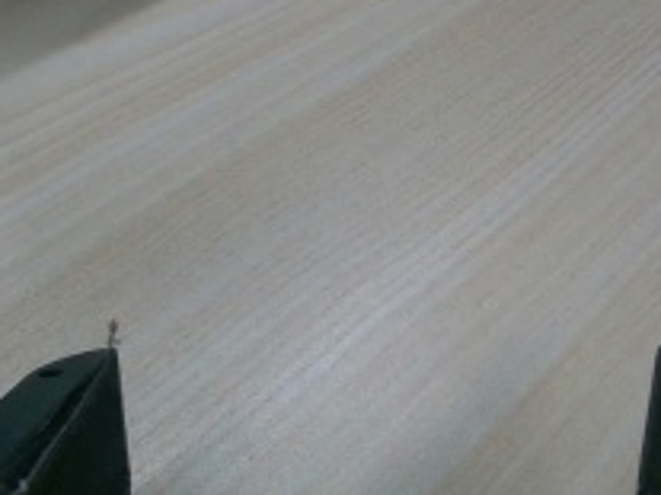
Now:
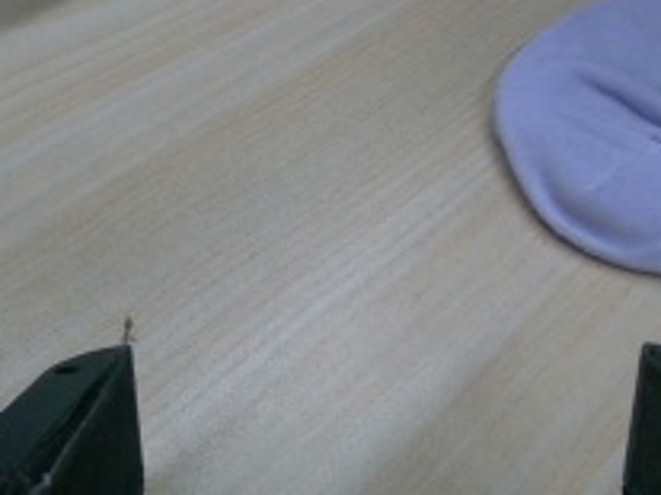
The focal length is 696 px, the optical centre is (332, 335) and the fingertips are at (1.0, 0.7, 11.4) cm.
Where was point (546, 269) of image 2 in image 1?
[605, 275]
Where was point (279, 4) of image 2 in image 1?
[331, 16]
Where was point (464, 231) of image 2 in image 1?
[523, 238]
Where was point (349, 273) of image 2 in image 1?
[410, 279]
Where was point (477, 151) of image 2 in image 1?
[534, 158]
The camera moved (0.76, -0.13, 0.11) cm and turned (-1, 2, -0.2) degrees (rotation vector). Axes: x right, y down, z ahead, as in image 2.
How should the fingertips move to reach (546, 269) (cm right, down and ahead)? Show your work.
In image 1: (605, 275)
Lens distortion: small
Without the rotation = (605, 275) rotated by (1, -2, 0.2) degrees = (578, 264)
Parallax in x = 578 - 546 = 32 px
Pixels from centre = 578 - 332 = 246 px
Depth = (focal length * move right - pixels from centre * move ahead) / parallax = (696 * 0.76 - 246 * 0.11) / 32 = (528.96 - 27.06) / 32 = 501.9 / 32 = 15.7 cm
Right of the camera = (x - centre x) * depth / focal length = (546 - 332) * 15.7 / 696 = 4.8 cm
Down from the camera = (y - centre y) * depth / focal length = (269 - 335) * 15.7 / 696 = -1.5 cm
Offset = (right, down, depth) - fingertips = (4.8, -1.5, 15.7) - (1.0, 0.7, 11.4) = (3.8, -2.2, 4.3) cm
Between the fingers? no
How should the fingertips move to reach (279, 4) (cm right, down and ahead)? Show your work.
In image 1: (331, 16)
Lens distortion: small
Without the rotation = (331, 16) rotated by (1, -2, 0.2) degrees = (308, 1)
Parallax in x = 308 - 279 = 29 px
Pixels from centre = 308 - 332 = -24 px
Depth = (focal length * move right - pixels from centre * move ahead) / parallax = (696 * 0.76 - (-24) * 0.11) / 29 = (528.96 - (-2.64)) / 29 = 531.6 / 29 = 18.3 cm
Right of the camera = (x - centre x) * depth / focal length = (279 - 332) * 18.3 / 696 = -1.4 cm
Down from the camera = (y - centre y) * depth / focal length = (4 - 335) * 18.3 / 696 = -8.7 cm
Offset = (right, down, depth) - fingertips = (-1.4, -8.7, 18.3) - (1.0, 0.7, 11.4) = (-2.4, -9.4, 6.9) cm
Between the fingers? no
